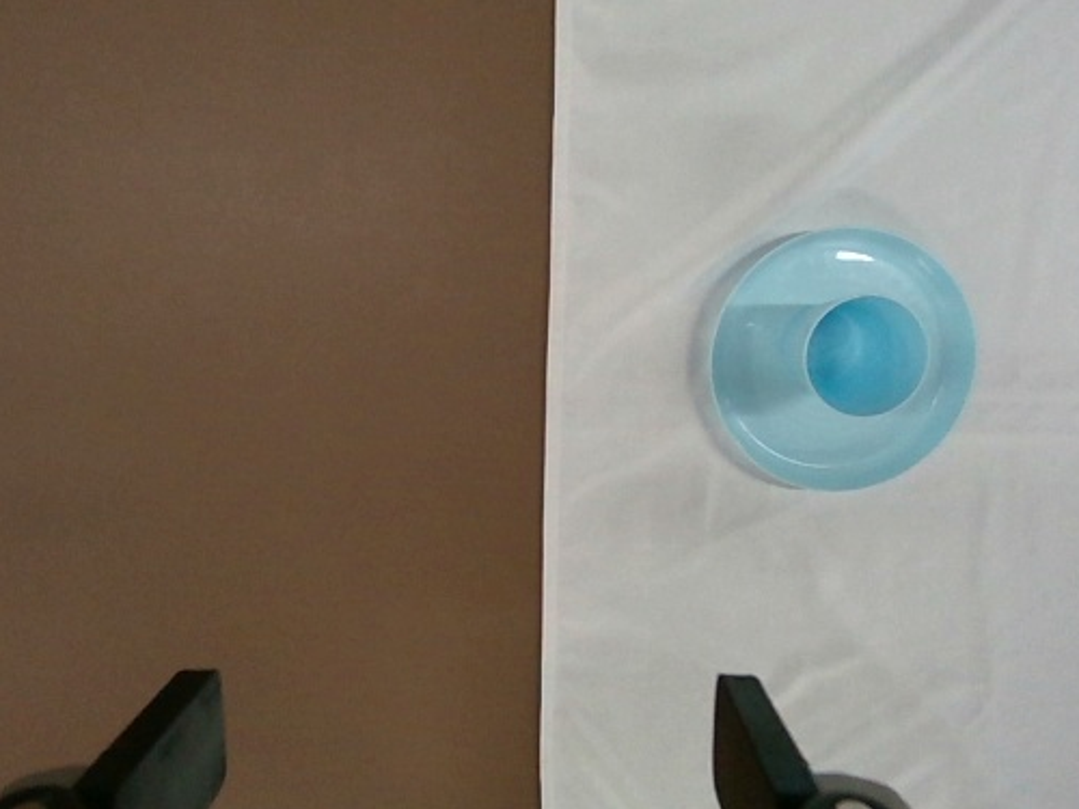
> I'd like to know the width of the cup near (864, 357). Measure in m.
0.08 meters
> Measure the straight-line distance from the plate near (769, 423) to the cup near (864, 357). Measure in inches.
3 inches
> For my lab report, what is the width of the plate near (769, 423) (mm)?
188 millimeters
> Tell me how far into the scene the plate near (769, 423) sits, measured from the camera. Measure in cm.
60 centimeters
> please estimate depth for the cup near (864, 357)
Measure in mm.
584 millimeters
